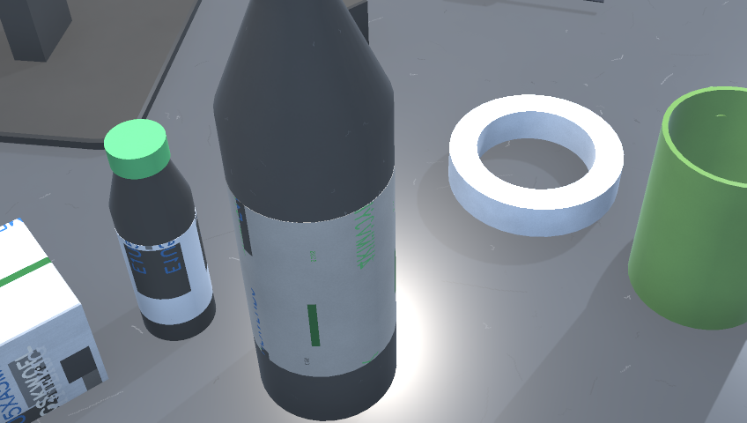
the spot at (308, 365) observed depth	0.48 meters.
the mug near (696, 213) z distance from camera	0.50 meters.
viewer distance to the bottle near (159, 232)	0.49 meters.
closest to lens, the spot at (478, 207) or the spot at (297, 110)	The spot at (297, 110).
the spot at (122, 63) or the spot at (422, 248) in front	The spot at (422, 248).
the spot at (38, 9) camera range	0.71 meters.
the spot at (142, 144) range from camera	0.47 meters.
